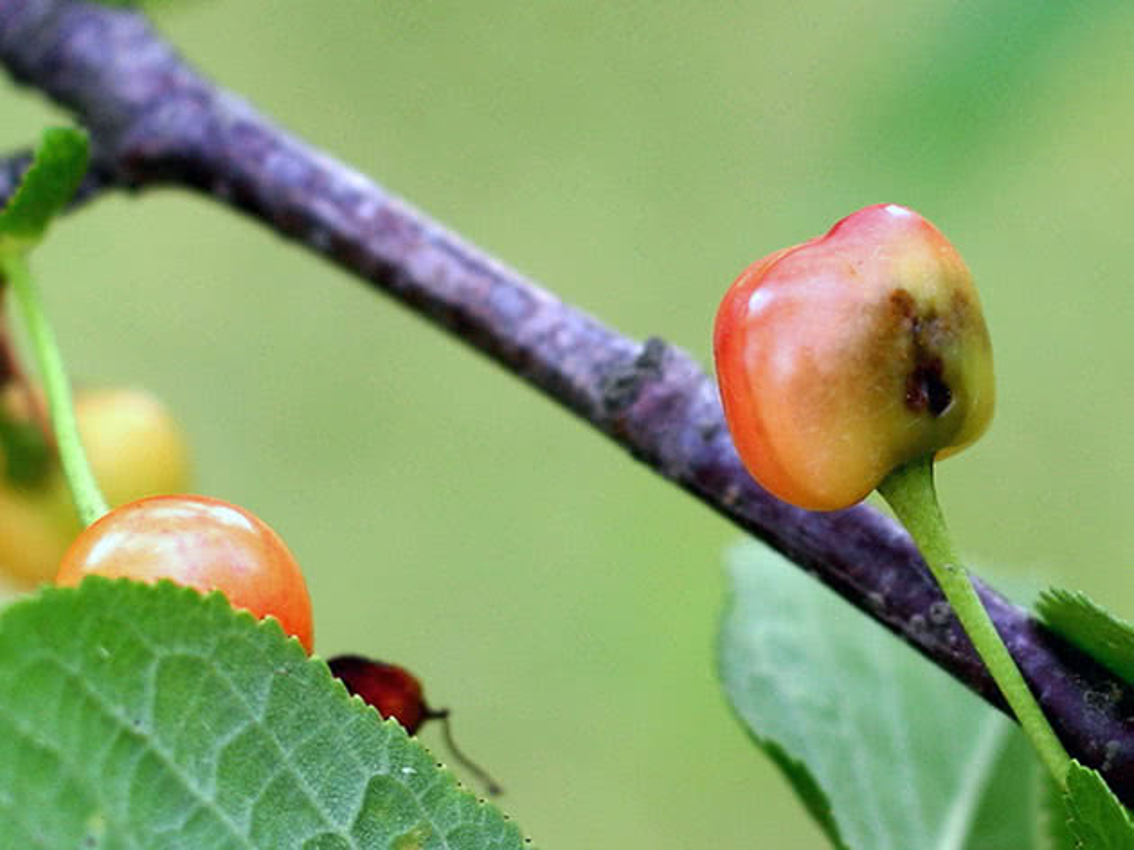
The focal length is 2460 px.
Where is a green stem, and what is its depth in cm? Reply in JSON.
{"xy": [969, 604], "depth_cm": 14.1}
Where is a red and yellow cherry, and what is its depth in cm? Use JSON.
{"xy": [854, 359], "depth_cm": 14.0}
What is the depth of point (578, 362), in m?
0.177
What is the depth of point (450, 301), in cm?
18.6
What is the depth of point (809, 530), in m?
0.159
